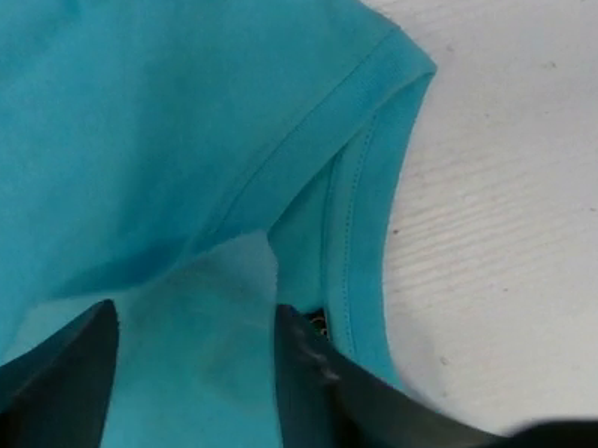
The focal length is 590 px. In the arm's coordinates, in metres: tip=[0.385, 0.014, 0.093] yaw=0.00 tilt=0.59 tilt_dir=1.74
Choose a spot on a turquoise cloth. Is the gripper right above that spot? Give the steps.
Turquoise cloth: pixel (23, 97)
Where the gripper would land: (225, 238)
Offset right in the image: about -0.074 m
Offset up in the image: about 0.050 m
Image right, in the arm's axes = (cos(yaw), sin(yaw)) = (cos(0.00), sin(0.00)) = (1.000, 0.000)
Image up, in the arm's axes = (-sin(yaw), cos(yaw)) = (0.000, 1.000)
Move = offset right * image right + offset up * image up = -0.074 * (1.000, 0.000) + 0.050 * (0.000, 1.000) = (-0.074, 0.050) m
Goal = tip + move = (0.385, 0.014) + (-0.074, 0.050) = (0.311, 0.064) m
Distance to move = sqrt((-0.074)^2 + 0.050^2) = 0.089 m
Lined up (within 0.02 m)? 0.089 >= 0.02, so no
